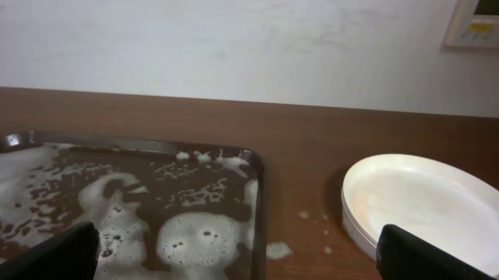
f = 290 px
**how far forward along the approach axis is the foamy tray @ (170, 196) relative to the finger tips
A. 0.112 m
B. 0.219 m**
B.

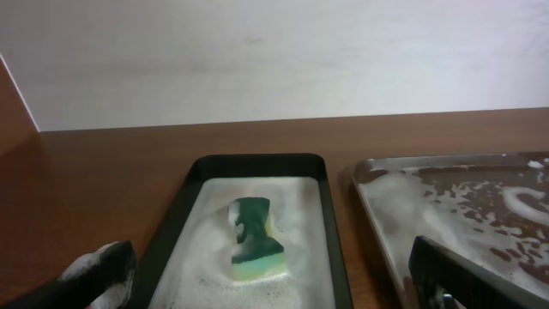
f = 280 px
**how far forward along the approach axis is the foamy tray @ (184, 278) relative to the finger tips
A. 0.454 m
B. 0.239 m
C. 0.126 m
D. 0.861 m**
C.

